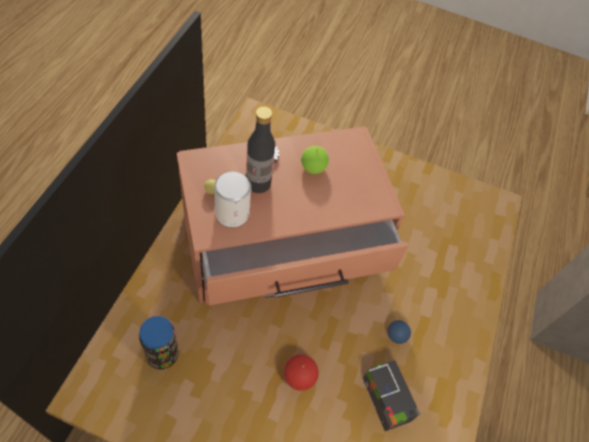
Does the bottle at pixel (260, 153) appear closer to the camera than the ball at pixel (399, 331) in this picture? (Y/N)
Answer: Y
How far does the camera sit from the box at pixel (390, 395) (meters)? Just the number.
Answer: 1.23
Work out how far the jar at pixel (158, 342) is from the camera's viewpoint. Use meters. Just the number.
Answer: 1.16
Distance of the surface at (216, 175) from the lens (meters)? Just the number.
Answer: 1.26
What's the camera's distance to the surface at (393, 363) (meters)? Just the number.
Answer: 1.27
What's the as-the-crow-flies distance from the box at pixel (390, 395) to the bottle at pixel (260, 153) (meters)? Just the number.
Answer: 0.60
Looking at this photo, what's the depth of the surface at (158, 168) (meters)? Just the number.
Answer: 1.72
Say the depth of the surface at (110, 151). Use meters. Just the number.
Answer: 1.38
